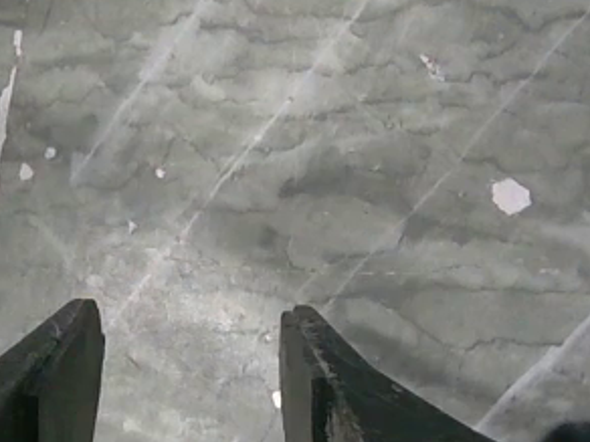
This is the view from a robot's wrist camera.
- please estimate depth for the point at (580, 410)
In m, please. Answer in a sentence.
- The distance from the camera to the point at (580, 410) is 0.167 metres.
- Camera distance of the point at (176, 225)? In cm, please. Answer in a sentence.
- The point at (176, 225) lies at roughly 18.2 centimetres from the camera.
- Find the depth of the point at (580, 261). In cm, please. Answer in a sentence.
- From the lens, the point at (580, 261) is about 16.2 centimetres away.
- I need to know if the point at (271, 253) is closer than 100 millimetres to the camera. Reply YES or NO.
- NO
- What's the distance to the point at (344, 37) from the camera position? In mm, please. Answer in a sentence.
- The point at (344, 37) is at a depth of 165 millimetres.
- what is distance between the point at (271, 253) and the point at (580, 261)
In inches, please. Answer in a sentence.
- A straight line from the point at (271, 253) to the point at (580, 261) would be 2.5 inches long.
